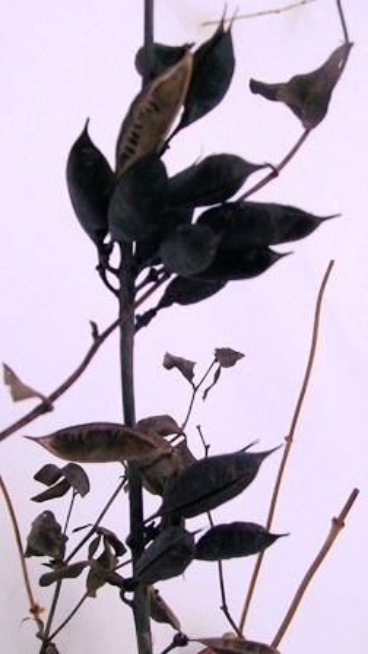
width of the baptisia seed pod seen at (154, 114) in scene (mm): 14
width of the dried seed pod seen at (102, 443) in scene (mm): 13
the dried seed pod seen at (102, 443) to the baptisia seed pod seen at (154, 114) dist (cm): 11
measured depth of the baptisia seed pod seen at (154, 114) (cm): 31
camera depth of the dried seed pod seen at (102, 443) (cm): 34
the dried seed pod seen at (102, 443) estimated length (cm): 5
